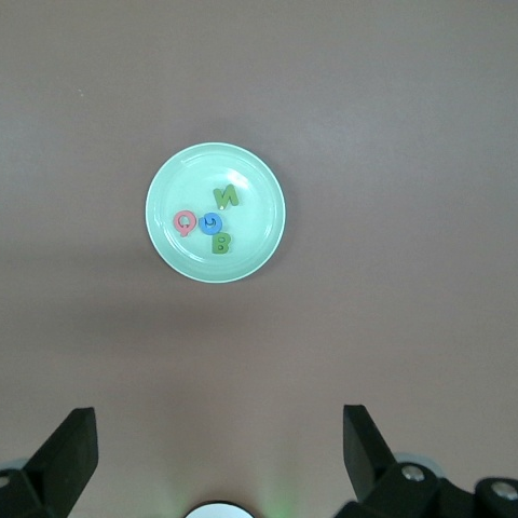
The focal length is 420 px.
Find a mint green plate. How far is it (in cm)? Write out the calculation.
Location: (256, 232)
Edges: (215, 142), (215, 283)
Size in pixels = 283 − 142 = 141 px
Actual size ≈ 19.9 cm
Depth = focal length × actual size ÷ size in pixels = 420 × 19.9 ÷ 141 = 59.3 cm
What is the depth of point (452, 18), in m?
0.559
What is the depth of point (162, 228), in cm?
61.0
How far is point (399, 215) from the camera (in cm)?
60.7
